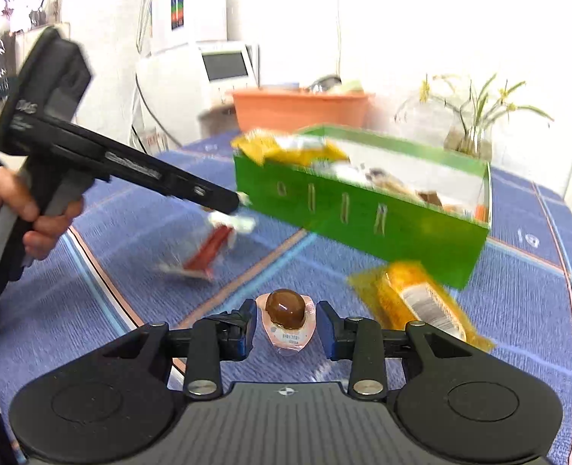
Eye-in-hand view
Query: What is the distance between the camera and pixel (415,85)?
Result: 58.0 cm
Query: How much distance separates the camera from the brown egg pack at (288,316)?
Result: 13.2 cm
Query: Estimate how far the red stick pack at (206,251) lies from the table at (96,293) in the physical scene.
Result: 12.0 cm
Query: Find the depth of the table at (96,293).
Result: 22.2 cm
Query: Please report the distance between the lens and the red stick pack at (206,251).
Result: 26.9 cm
